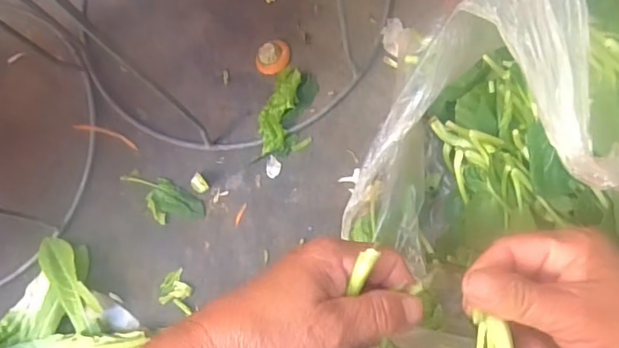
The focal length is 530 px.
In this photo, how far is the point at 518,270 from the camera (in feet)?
0.903

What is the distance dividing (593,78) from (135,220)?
0.448m

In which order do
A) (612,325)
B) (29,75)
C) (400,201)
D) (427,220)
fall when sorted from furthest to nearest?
(29,75), (427,220), (400,201), (612,325)

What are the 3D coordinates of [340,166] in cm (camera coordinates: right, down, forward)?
(3.2, -0.8, 53.3)

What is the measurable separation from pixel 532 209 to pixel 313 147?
213 millimetres

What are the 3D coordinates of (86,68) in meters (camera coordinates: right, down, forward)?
(-0.240, -0.114, 0.567)

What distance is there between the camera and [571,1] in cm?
23.0

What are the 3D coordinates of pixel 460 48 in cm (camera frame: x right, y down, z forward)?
(9.5, -7.8, 33.1)

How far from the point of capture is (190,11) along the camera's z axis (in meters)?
0.571

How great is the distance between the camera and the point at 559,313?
24.4cm

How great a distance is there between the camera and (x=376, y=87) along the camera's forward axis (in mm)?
536

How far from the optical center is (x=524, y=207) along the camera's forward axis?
452 millimetres

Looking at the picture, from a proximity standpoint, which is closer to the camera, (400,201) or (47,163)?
(400,201)

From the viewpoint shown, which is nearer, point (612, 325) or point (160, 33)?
point (612, 325)

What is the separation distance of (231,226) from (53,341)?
208mm

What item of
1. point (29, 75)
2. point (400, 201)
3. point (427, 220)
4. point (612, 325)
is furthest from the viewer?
point (29, 75)

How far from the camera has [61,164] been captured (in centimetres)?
56.3

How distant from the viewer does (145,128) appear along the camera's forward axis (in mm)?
554

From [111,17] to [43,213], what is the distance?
222mm

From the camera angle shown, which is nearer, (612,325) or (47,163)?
(612,325)

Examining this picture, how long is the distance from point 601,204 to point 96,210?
1.572 feet

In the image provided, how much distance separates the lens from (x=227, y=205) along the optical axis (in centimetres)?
54.3

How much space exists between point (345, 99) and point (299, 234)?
145mm
